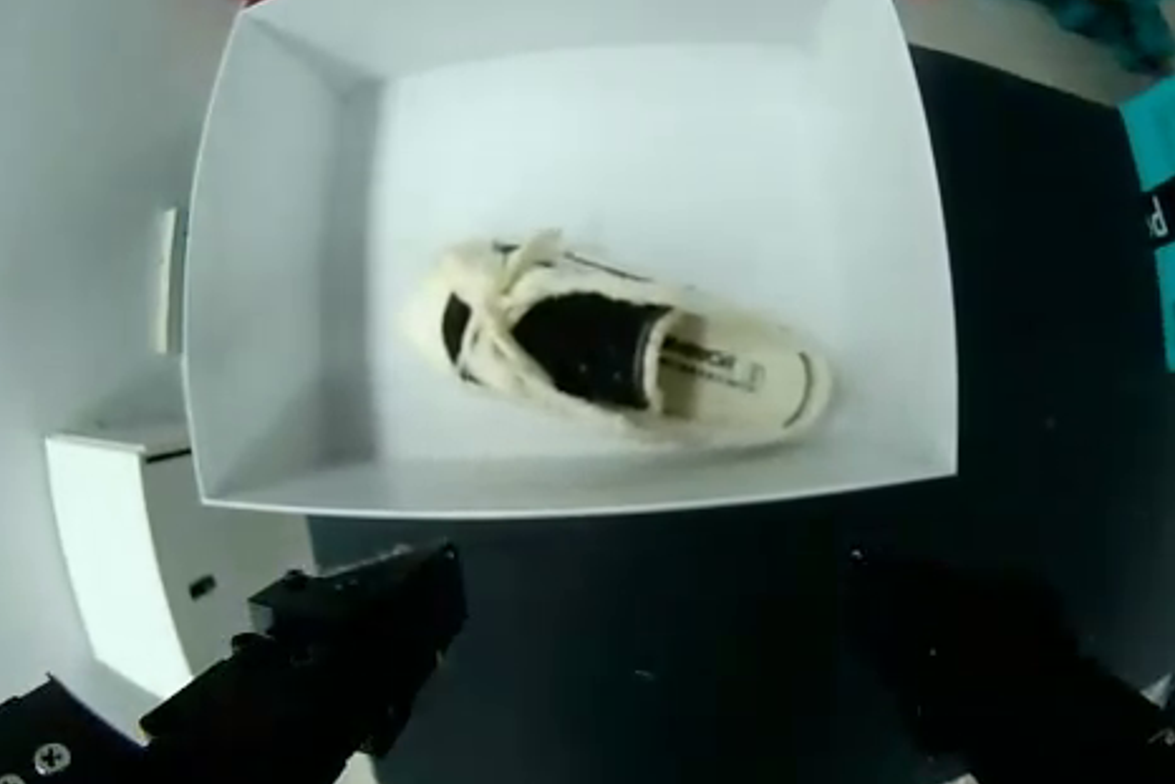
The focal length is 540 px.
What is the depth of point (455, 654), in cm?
34.6
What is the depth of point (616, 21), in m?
0.308
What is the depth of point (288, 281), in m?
0.302
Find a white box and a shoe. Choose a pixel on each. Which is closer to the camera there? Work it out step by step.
White box: pixel (677, 89), depth ≈ 34.1 cm
Shoe: pixel (566, 334), depth ≈ 27.7 cm
Depths: 27.7 < 34.1
Closer to the camera: shoe
